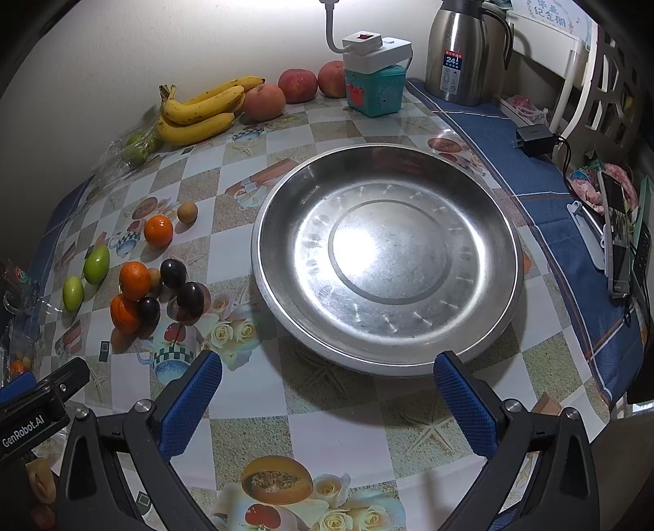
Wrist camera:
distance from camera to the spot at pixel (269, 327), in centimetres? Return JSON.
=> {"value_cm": 19.6}
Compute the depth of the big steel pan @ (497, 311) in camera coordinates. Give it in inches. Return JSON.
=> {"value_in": 6.3}
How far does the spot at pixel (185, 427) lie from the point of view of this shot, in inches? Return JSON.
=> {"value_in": 2.6}
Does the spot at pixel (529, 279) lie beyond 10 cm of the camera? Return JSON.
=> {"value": true}
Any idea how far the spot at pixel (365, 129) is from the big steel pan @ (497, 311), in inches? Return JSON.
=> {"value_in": 11.6}
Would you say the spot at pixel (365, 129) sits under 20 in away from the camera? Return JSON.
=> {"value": true}
